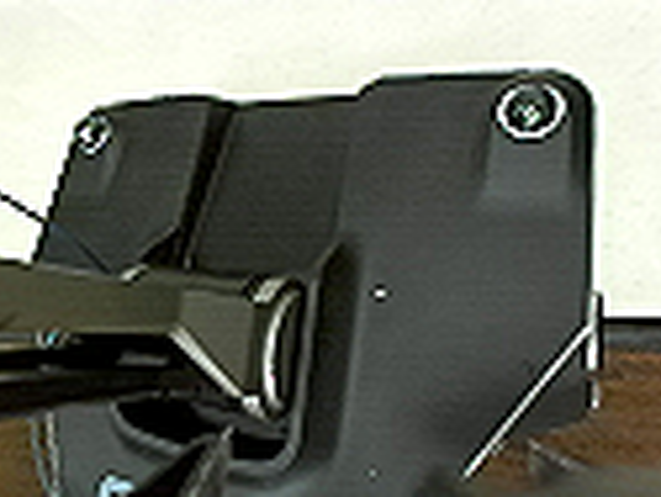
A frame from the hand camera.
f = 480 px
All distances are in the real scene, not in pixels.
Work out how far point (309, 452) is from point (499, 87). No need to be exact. 376 mm
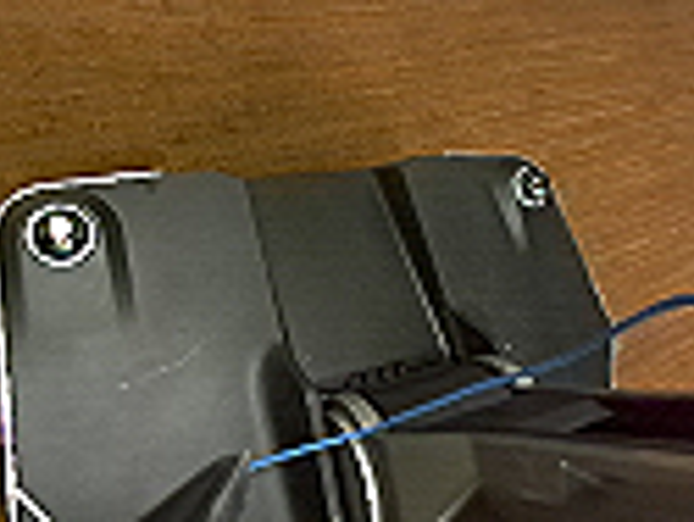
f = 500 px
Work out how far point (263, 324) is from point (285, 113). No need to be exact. 325 mm
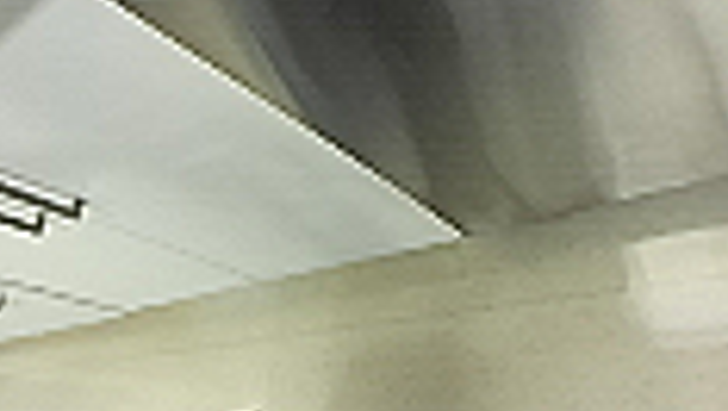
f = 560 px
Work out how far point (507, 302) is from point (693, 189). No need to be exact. 332 mm
